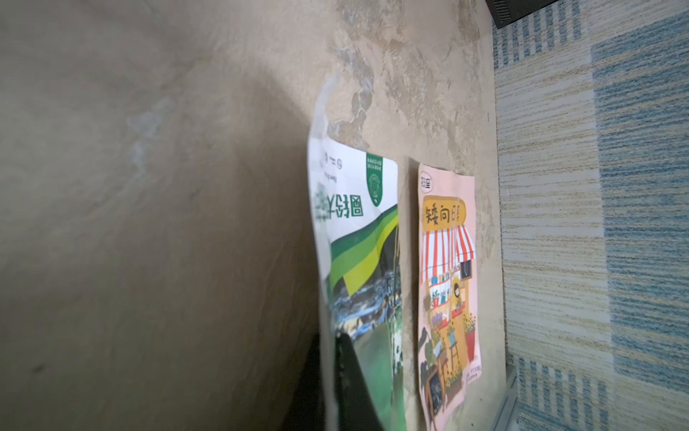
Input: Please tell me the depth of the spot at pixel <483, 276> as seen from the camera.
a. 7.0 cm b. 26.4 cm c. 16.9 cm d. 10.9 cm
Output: b
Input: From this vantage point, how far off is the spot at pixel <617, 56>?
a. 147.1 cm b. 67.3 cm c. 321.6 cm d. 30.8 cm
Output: d
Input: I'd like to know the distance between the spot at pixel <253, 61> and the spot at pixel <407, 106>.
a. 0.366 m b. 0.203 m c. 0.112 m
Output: c
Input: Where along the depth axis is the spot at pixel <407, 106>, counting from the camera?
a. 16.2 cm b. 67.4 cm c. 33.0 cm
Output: a
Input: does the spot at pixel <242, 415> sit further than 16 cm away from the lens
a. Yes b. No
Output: b
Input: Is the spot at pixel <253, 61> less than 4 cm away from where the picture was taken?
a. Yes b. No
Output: b
